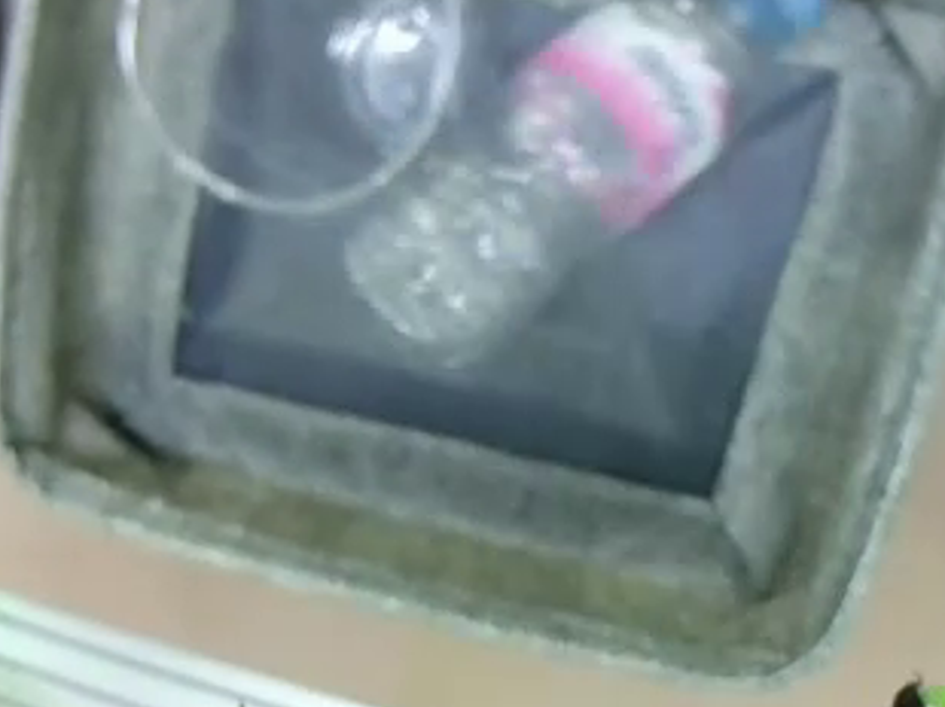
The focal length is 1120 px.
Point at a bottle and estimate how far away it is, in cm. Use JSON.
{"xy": [617, 111], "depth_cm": 34.0}
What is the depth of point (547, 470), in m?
0.400
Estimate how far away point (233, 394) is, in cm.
40.2
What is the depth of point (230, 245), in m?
0.387
